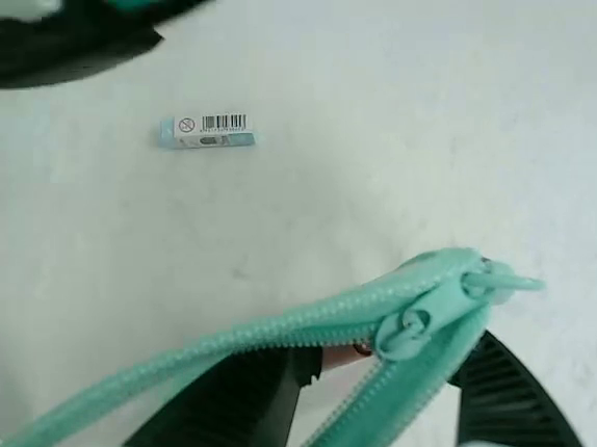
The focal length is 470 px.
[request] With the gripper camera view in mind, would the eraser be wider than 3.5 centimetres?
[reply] No
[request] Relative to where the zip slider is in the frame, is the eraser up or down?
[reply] up
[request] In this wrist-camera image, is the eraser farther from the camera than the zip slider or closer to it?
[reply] farther
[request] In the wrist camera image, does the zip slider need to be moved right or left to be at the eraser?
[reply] left
